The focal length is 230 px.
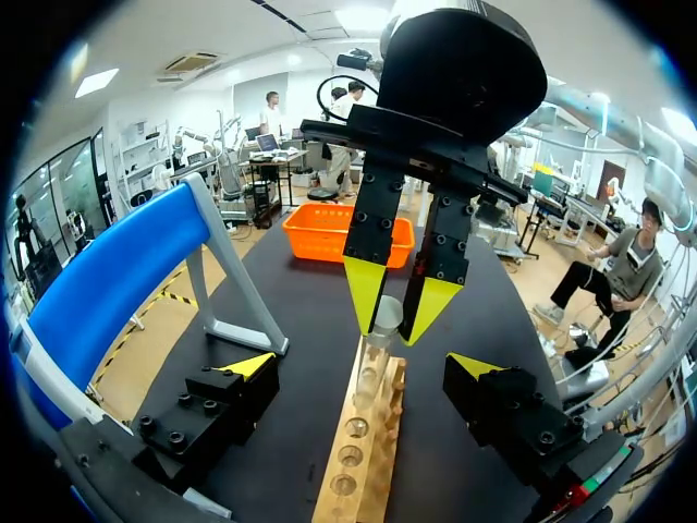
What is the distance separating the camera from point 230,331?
33.8 cm

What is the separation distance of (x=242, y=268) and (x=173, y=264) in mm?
98

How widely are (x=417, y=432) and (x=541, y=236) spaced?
369.9 cm

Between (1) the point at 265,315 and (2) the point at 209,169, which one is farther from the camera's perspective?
(2) the point at 209,169

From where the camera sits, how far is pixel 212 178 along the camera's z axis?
328.1cm

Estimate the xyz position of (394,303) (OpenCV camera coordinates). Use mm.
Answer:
(20, 17, 127)

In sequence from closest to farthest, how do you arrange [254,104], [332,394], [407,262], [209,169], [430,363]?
[332,394], [430,363], [407,262], [209,169], [254,104]

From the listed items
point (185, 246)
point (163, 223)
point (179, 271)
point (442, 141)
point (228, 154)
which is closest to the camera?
point (442, 141)

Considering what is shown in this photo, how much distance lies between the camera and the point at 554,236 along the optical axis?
2740 mm

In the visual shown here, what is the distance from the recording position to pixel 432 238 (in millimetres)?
108

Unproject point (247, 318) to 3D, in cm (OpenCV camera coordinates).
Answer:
(-20.4, 8.4, 38.3)

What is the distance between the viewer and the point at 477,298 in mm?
455

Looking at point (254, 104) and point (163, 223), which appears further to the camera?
point (254, 104)

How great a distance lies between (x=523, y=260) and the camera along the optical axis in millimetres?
2061

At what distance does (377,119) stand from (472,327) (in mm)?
399

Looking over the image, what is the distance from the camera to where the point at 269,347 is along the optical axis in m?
0.326

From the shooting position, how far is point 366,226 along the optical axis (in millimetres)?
104

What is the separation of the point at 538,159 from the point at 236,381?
638.2 centimetres

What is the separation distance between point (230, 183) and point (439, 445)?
9.860ft

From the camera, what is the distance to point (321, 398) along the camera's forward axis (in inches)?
11.01

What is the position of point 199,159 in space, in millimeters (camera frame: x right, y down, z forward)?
(-2701, -1919, 2874)

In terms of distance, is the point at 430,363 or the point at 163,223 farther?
the point at 430,363

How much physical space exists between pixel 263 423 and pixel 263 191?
2.535 metres
